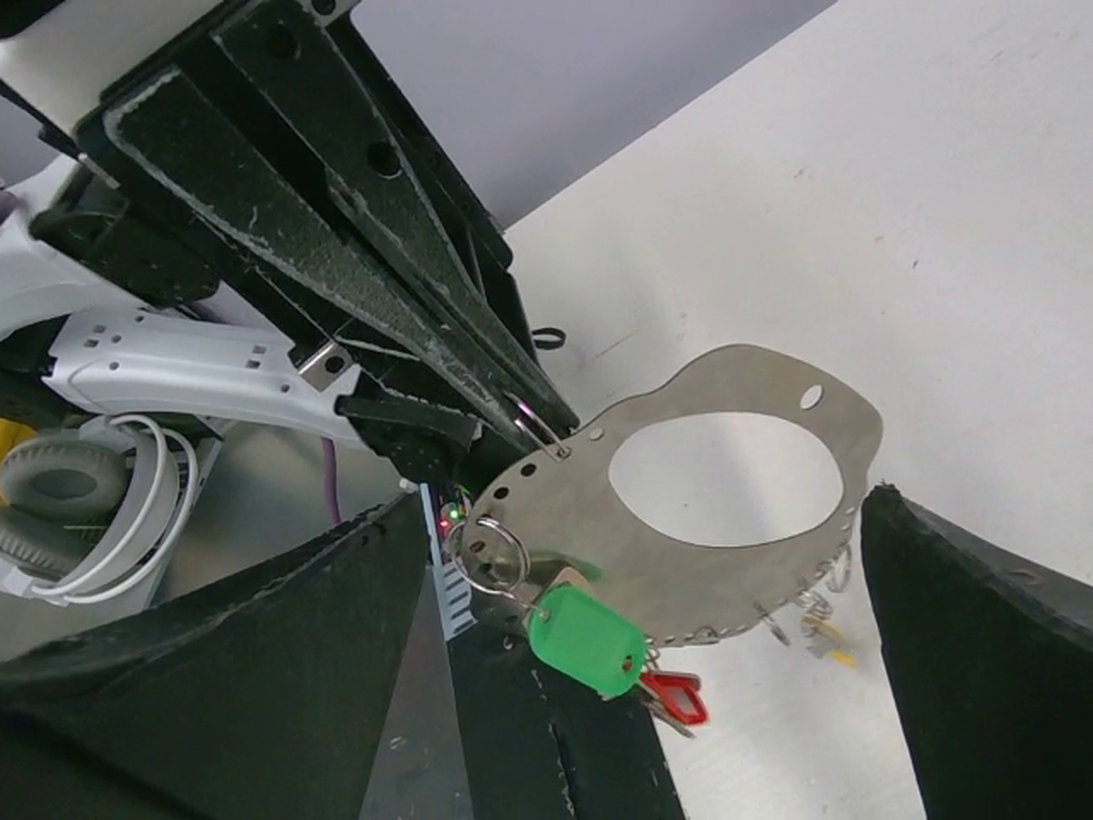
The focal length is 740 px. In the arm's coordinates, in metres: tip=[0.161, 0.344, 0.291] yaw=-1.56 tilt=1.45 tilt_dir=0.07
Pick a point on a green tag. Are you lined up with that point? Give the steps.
Green tag: pixel (584, 639)
Going straight down, the gripper lands at: (901, 719)
Offset right in the picture ≈ -0.038 m
Offset up in the picture ≈ -0.014 m (as if seen from straight overhead; perspective puts the point's pixel above the landing spot)
Picture right, in the arm's axes = (cos(yaw), sin(yaw)) = (cos(-1.56), sin(-1.56)) = (0.011, -1.000)
Picture up, in the arm's axes = (-sin(yaw), cos(yaw)) = (1.000, 0.011)
Move = offset right * picture right + offset up * picture up = -0.038 * (0.011, -1.000) + (-0.014) * (1.000, 0.011) = (-0.014, 0.038) m
Goal = tip + move = (0.161, 0.344) + (-0.014, 0.038) = (0.147, 0.382) m
Length of the move = sqrt((-0.014)^2 + 0.038^2) = 0.040 m
Lined up (within 0.02 m)? 0.040 >= 0.02, so no
